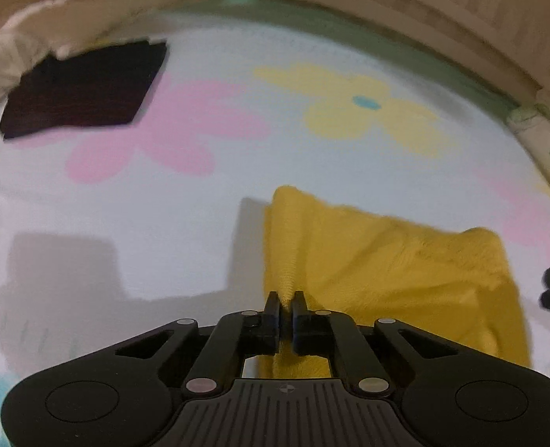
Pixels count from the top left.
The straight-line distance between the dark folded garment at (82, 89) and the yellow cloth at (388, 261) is 37.1cm.
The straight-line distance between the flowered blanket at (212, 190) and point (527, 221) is 42.2cm.
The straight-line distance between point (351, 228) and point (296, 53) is 39.9cm.
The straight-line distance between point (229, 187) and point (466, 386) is 20.2cm.
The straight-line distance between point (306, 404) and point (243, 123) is 26.9cm.
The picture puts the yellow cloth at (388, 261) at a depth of 18.4cm.
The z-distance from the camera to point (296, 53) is 45.2cm.
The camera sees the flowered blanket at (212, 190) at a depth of 21.8cm.
